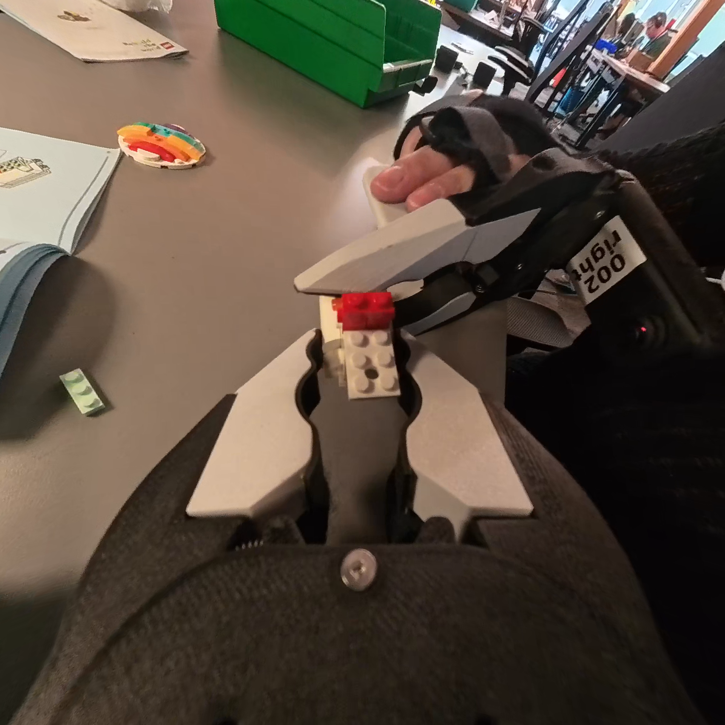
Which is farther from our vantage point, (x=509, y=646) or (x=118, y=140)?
(x=118, y=140)

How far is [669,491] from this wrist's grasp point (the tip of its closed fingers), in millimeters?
178

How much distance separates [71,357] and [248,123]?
0.31 metres

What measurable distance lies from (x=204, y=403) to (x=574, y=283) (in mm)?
218

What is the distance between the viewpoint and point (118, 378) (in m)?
0.15

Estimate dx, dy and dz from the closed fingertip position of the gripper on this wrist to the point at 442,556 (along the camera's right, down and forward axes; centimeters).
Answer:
(1.3, 4.8, -10.0)

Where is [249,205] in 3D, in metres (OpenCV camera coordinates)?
(-0.095, -0.131, 0.254)

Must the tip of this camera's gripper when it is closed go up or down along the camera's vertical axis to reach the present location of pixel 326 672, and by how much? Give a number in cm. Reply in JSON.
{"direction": "down", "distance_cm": 5.6}

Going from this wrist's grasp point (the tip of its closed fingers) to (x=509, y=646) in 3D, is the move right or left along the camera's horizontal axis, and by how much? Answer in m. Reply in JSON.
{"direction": "right", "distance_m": 0.020}

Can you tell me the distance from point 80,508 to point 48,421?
43 millimetres

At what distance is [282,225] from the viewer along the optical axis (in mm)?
252

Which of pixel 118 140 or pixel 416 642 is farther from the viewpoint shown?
pixel 118 140

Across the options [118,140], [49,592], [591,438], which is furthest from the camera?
[118,140]

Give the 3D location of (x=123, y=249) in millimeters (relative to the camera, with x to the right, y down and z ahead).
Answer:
(-153, -73, 195)

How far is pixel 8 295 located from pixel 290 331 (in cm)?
12.9

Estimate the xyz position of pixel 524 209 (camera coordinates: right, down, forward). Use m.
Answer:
(0.063, -0.060, 0.119)

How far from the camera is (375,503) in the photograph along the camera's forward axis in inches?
6.07

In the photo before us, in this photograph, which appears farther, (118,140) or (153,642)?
(118,140)

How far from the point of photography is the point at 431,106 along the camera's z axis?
0.17m

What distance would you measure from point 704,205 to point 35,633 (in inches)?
17.17

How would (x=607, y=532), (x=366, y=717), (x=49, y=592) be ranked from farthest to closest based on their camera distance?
(x=49, y=592) > (x=607, y=532) > (x=366, y=717)

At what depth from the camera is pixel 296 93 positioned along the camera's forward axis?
16.06 inches

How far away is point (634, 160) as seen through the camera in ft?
0.81

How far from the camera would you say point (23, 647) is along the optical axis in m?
0.10

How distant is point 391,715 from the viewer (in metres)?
0.04

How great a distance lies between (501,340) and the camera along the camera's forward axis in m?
0.25

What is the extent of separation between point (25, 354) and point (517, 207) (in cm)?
22.9
